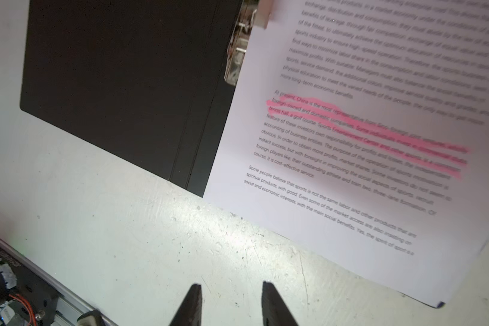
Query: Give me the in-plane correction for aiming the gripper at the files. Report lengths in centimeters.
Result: right by 10.4; up by 2.9
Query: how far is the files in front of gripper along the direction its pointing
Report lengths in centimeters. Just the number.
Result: 8.9
